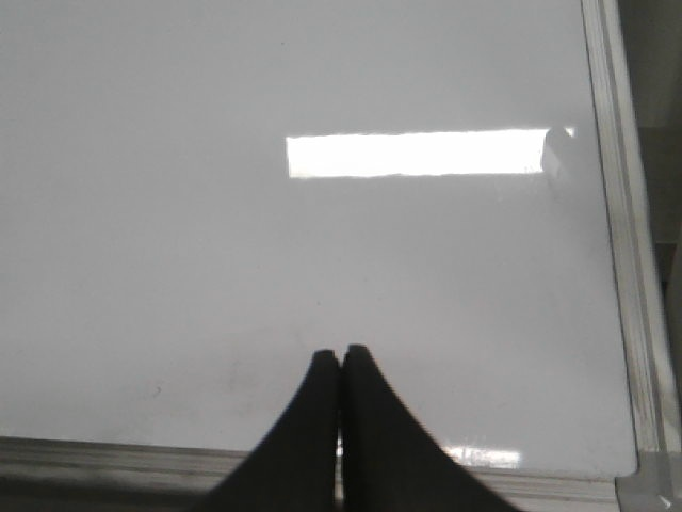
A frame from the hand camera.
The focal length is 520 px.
The surface at <496, 140> has a depth from the camera of 11.4in.
The depth of the surface at <473, 48> is 12.1in.
The surface at <10, 126> and the surface at <545, 223> differ in depth, and the closer of them is the surface at <545, 223>.
The distance between the lens and the surface at <367, 117> is 11.8in.
The picture puts the surface at <652, 221> at a depth of 10.4in.
The z-distance from the camera to the surface at <78, 292> is 11.0in.
distance from the surface at <78, 292> to the surface at <473, 48> is roughly 10.3in
